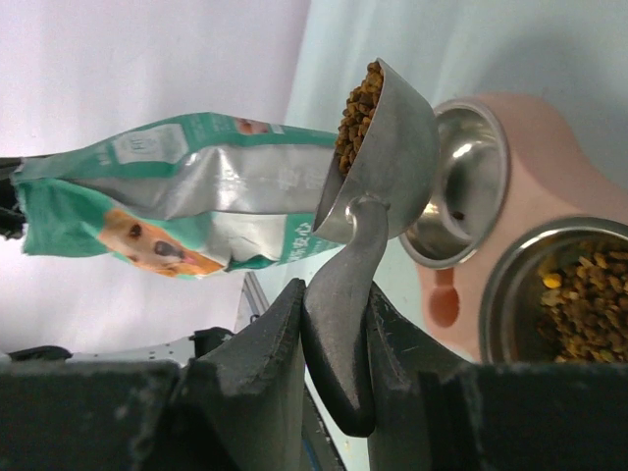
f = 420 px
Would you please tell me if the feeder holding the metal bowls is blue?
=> No, the feeder is pink.
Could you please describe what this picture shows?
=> A dark gripper holds a grey scoop of brown kibble above a pink feeder with two metal bowls, while a green and silver bag with a dog's face on it is seen to the left.
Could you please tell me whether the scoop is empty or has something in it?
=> It has kibble in it
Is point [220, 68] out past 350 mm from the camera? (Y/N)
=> Y
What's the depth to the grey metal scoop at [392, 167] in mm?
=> 169 mm
